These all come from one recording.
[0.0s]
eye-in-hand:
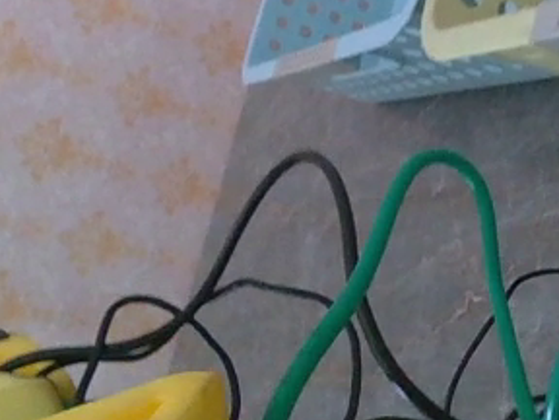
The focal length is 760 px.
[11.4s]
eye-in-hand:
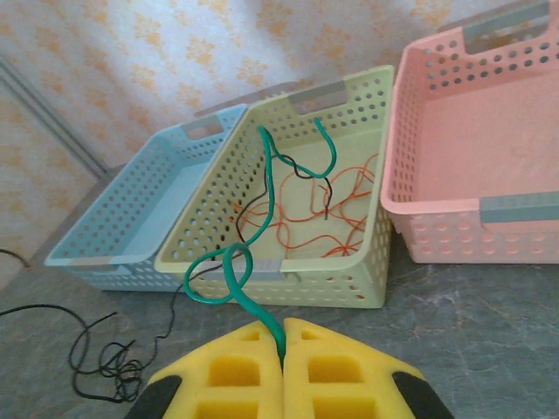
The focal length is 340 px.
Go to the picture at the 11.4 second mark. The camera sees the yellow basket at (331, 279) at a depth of 26.2 cm.
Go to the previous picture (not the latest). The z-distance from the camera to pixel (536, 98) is 31.4 cm.
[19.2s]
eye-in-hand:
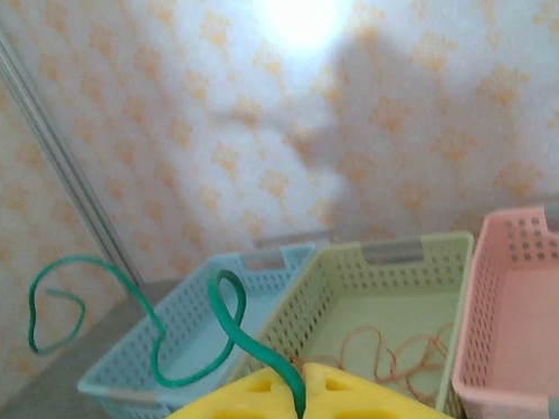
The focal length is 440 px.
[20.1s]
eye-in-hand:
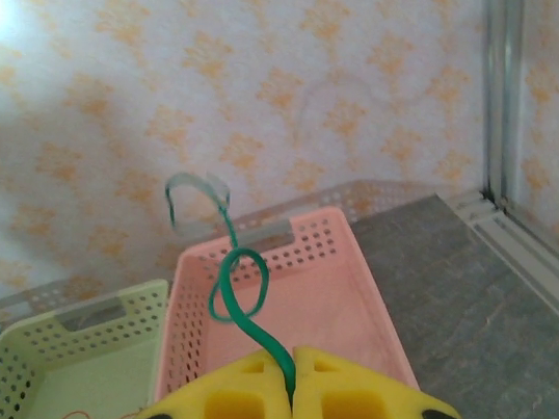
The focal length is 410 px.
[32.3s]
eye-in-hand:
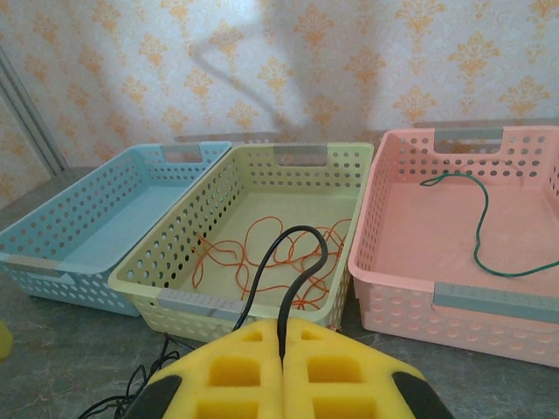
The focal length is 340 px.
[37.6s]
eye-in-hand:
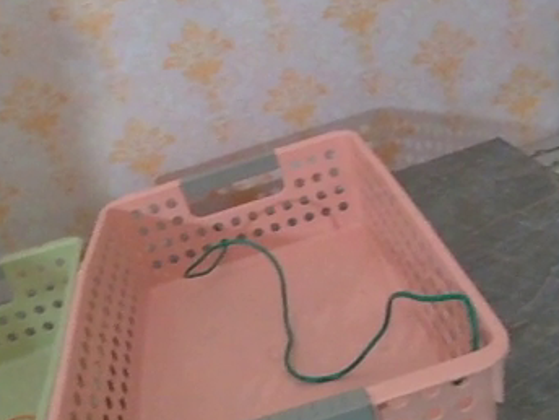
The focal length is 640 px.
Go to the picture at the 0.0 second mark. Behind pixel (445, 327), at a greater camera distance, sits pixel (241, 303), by 26.2 cm.
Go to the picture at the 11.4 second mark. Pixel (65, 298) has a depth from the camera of 50.8 cm.
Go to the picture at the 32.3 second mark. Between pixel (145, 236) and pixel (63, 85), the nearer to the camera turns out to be pixel (145, 236).
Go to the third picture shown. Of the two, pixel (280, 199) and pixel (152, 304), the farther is pixel (152, 304).
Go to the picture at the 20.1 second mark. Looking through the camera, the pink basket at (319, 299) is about 49.1 cm away.
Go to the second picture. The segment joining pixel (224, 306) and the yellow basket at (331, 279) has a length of 15.0 cm.
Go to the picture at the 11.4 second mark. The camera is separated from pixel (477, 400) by 21.4 cm.
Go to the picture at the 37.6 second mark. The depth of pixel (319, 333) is 42.3 cm.
